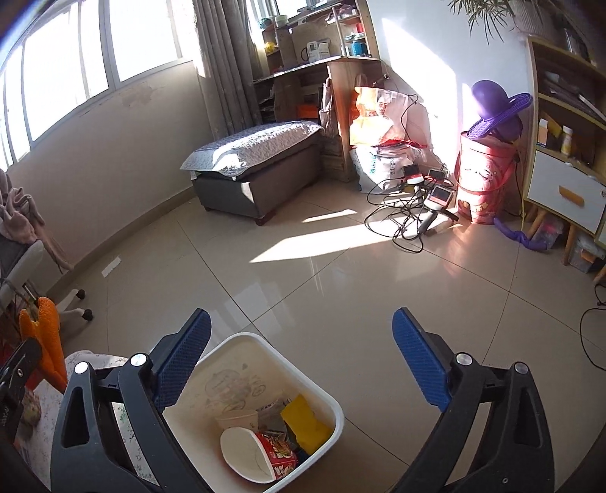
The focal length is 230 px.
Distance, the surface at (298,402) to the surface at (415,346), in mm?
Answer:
331 millimeters
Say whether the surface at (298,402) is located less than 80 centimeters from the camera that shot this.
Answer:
yes
